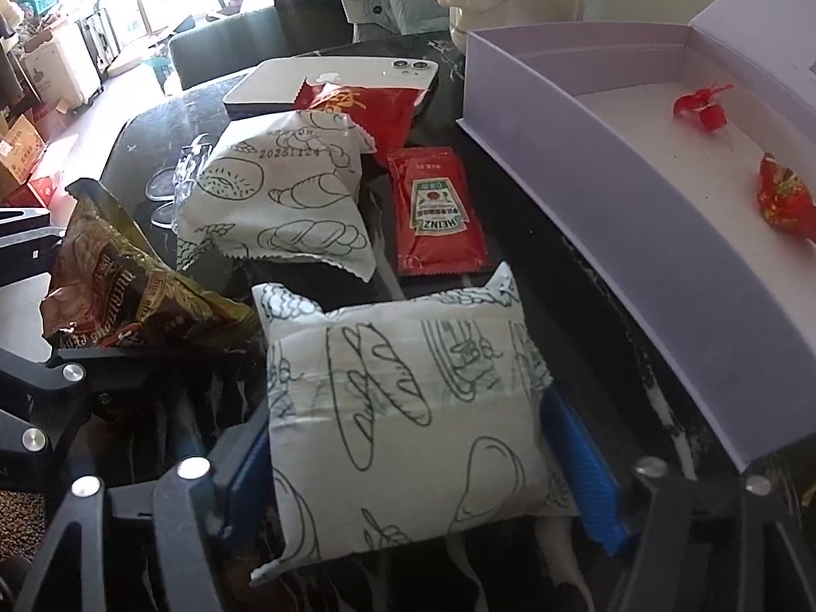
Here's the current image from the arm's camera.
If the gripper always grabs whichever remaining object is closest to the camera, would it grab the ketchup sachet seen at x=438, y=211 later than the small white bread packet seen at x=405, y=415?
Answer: yes
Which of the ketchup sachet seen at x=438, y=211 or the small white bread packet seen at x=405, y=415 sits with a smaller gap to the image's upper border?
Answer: the ketchup sachet
